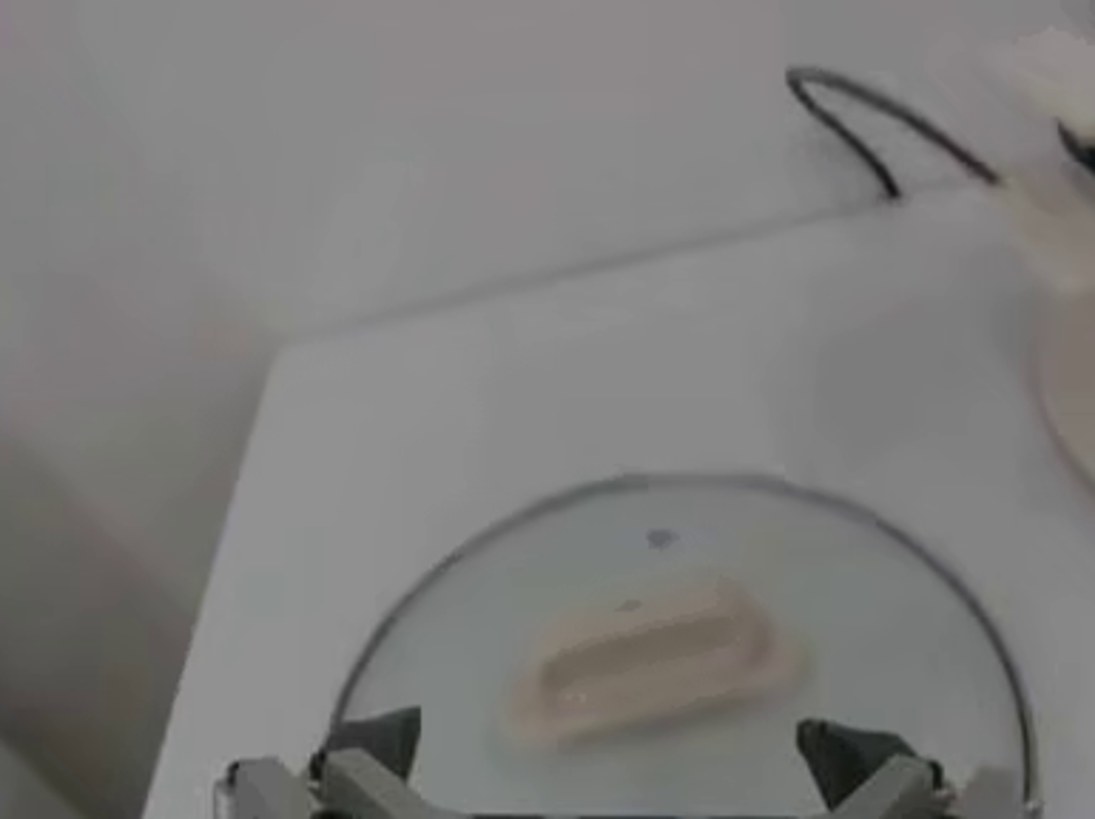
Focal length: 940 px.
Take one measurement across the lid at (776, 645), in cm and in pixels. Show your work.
Physical span ≈ 27.3 cm
Edge pixels: (368, 645), (1002, 645)
Apparent span = 1002 − 368 = 634 px
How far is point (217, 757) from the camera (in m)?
0.41
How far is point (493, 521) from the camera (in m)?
0.49
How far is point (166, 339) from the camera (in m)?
0.65
